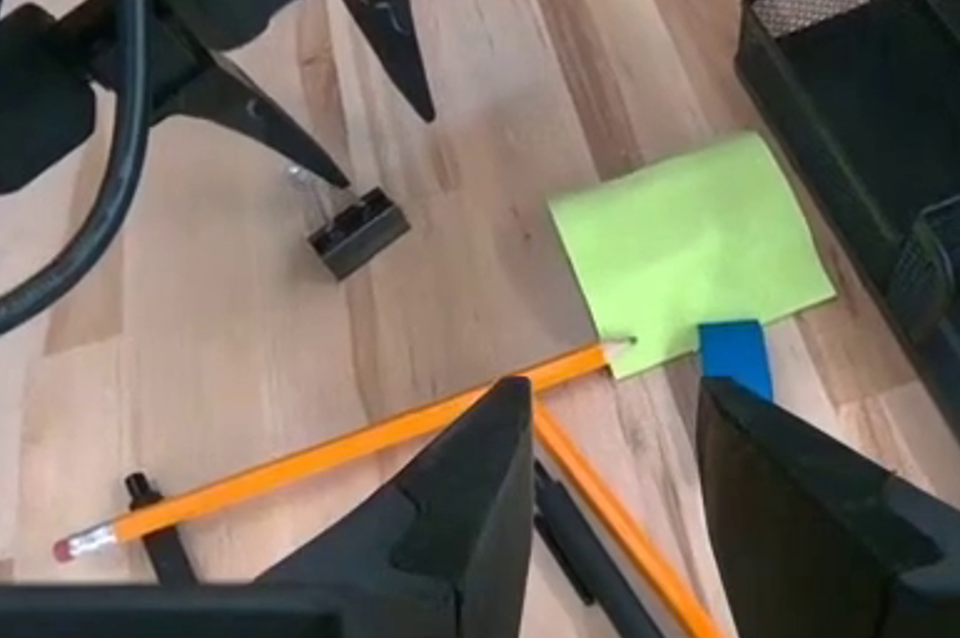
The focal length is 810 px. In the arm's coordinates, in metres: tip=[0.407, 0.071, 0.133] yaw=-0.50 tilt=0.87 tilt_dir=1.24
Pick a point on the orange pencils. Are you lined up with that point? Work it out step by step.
Orange pencils: pixel (327, 452)
Where the gripper would land if lowered vertically: (687, 565)
Offset right in the image ≈ -0.106 m
Offset up in the image ≈ 0.033 m
Image right, in the arm's axes = (cos(yaw), sin(yaw)) = (cos(-0.50), sin(-0.50)) = (0.878, -0.479)
Image up, in the arm's axes = (-sin(yaw), cos(yaw)) = (0.479, 0.878)
Move = offset right × image right + offset up × image up = -0.106 × (0.878, -0.479) + 0.033 × (0.479, 0.878) = (-0.077, 0.080) m
Goal = tip + move = (0.407, 0.071) + (-0.077, 0.080) = (0.330, 0.151) m
Distance to move = √((-0.077)² + 0.080²) = 0.111 m
Lined up (within 0.02 m)? 0.111 ≥ 0.02, so no
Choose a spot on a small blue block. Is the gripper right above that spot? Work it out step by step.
Small blue block: pixel (734, 352)
Where the gripper would land if lowered vertically: (687, 565)
Offset right in the image ≈ 0.019 m
Offset up in the image ≈ 0.061 m
Image right, in the arm's axes = (cos(yaw), sin(yaw)) = (cos(-0.50), sin(-0.50)) = (0.878, -0.479)
Image up, in the arm's axes = (-sin(yaw), cos(yaw)) = (0.479, 0.878)
Move = offset right × image right + offset up × image up = 0.019 × (0.878, -0.479) + 0.061 × (0.479, 0.878) = (0.046, 0.044) m
Goal = tip + move = (0.407, 0.071) + (0.046, 0.044) = (0.453, 0.115) m
Distance to move = √(0.046² + 0.044²) = 0.064 m
Lined up (within 0.02 m)? 0.064 ≥ 0.02, so no
